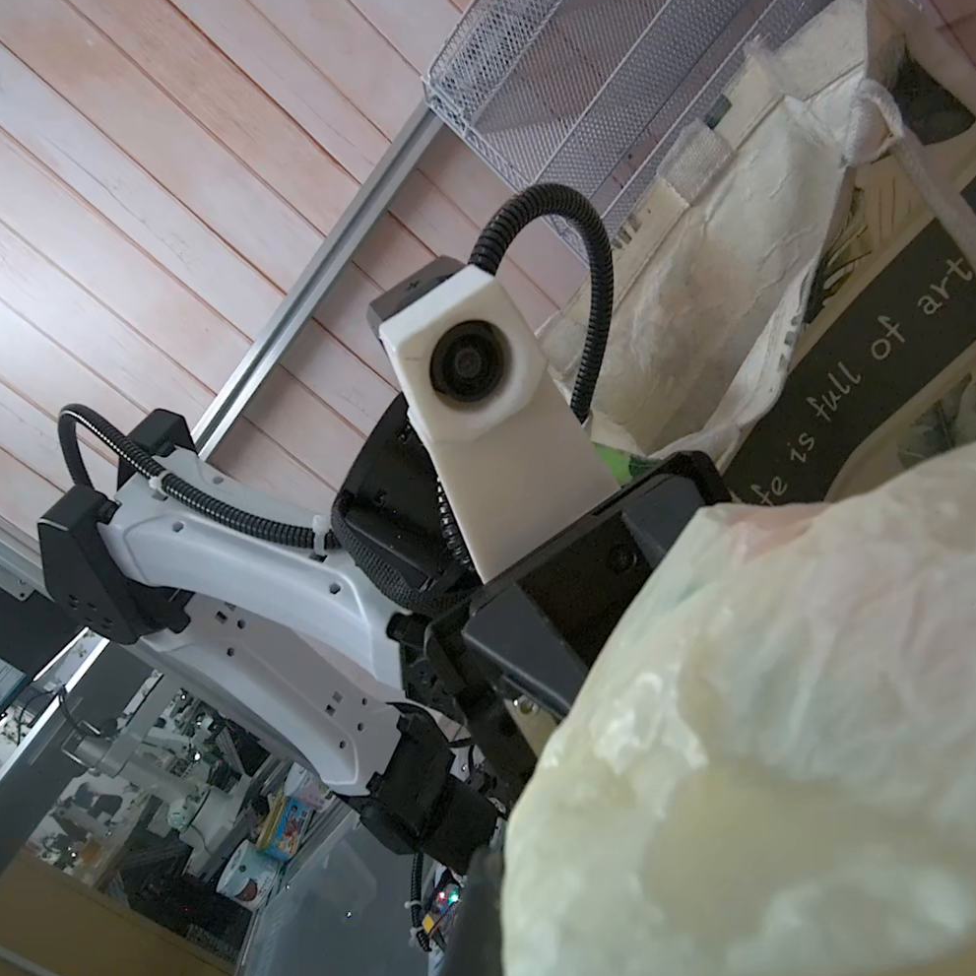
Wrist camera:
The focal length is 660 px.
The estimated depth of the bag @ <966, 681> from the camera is 5 centimeters.
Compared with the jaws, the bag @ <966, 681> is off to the right.
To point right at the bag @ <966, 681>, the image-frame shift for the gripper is up.
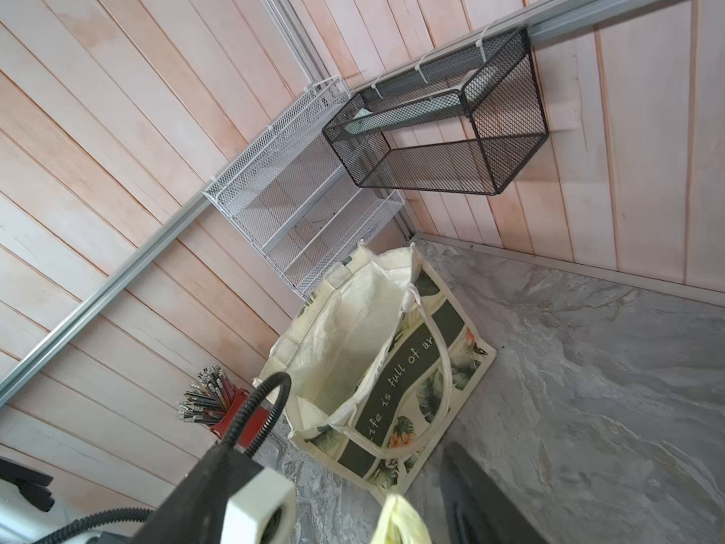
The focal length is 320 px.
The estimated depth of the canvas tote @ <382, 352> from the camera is 39 centimeters.
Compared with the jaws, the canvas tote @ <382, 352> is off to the right.
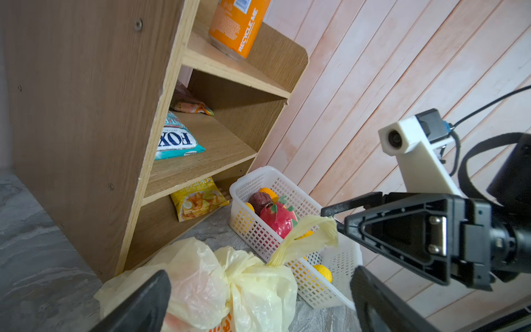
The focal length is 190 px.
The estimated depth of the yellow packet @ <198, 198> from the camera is 43 centimeters.
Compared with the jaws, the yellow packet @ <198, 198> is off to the left.
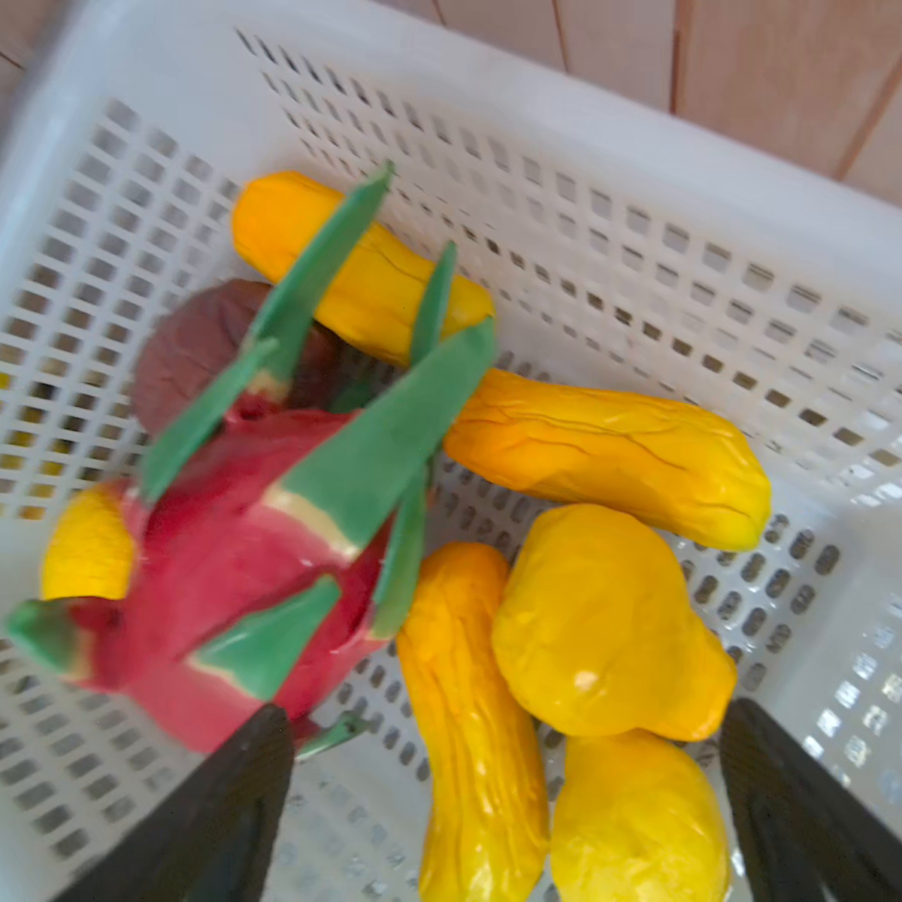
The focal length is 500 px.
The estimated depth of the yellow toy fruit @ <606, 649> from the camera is 14 centimeters.
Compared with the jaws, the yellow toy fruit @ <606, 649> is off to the right.
